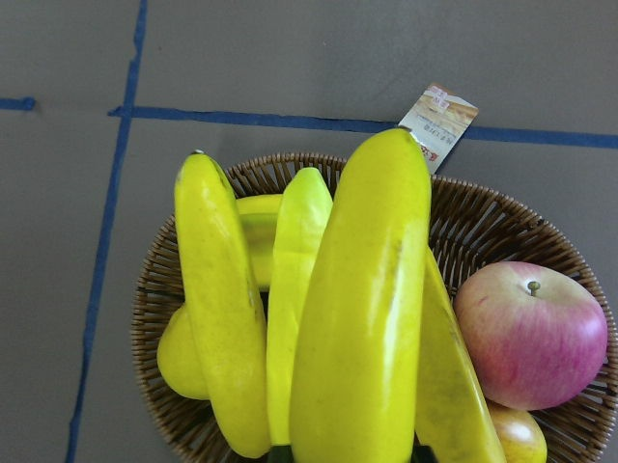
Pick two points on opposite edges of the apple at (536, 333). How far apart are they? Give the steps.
True size ≈ 8.3 cm
Opposite edges: (511, 262), (561, 402)
Size in the image = √((561 − 511)² + (402 − 262)²) = 149 px
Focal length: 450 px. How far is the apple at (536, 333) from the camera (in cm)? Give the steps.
Distance = focal length × true size ÷ size in the image = 450 × 8.3 ÷ 149 = 25.1 cm
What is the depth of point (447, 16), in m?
0.371
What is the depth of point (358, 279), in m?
0.133
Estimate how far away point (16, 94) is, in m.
0.438
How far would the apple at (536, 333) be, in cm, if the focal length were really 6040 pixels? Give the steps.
Distance = focal length × true size ÷ size in the image = 6040 × 8.3 ÷ 149 = 336.5 cm
